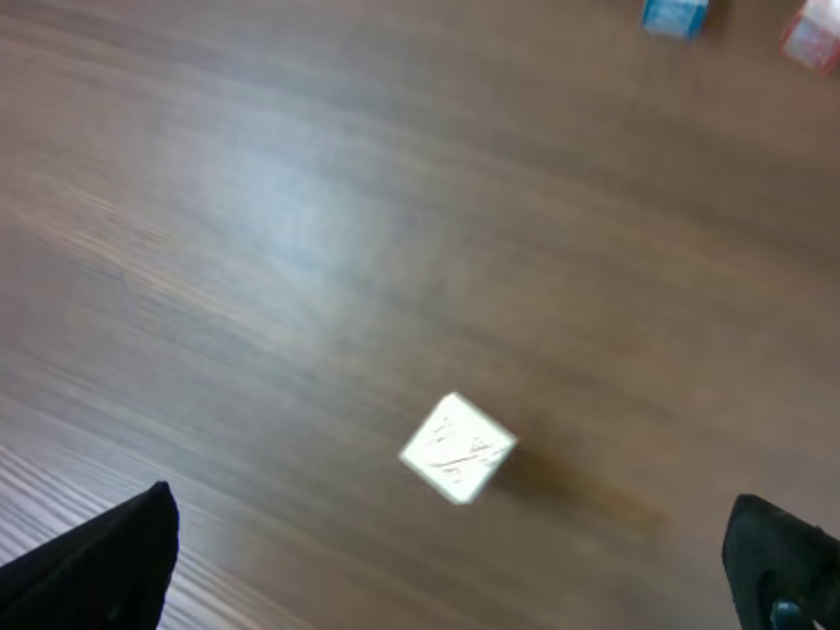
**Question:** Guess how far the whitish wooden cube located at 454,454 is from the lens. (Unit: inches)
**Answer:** approx. 8.2 in

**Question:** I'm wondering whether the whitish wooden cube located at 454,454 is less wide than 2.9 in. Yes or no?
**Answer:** yes

